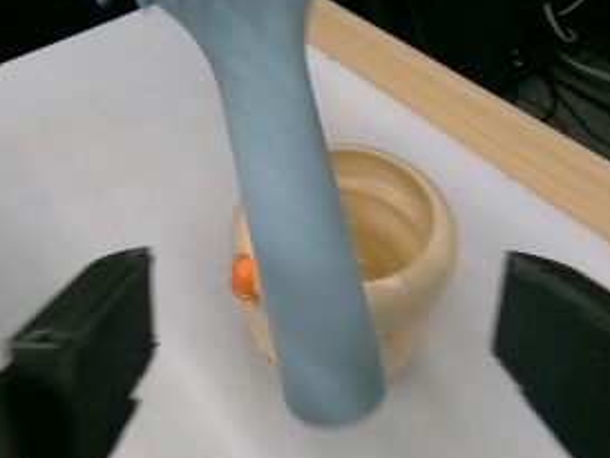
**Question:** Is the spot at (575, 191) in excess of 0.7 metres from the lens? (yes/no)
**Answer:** no

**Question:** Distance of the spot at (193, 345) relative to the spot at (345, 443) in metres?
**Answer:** 0.101 metres

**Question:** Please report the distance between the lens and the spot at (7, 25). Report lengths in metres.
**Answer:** 0.511 metres

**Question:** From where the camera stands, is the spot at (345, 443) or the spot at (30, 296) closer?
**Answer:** the spot at (345, 443)

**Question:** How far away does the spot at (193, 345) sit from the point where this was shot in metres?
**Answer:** 0.281 metres

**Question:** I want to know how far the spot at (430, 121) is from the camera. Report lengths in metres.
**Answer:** 0.432 metres

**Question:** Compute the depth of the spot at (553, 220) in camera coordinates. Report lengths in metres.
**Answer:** 0.342 metres

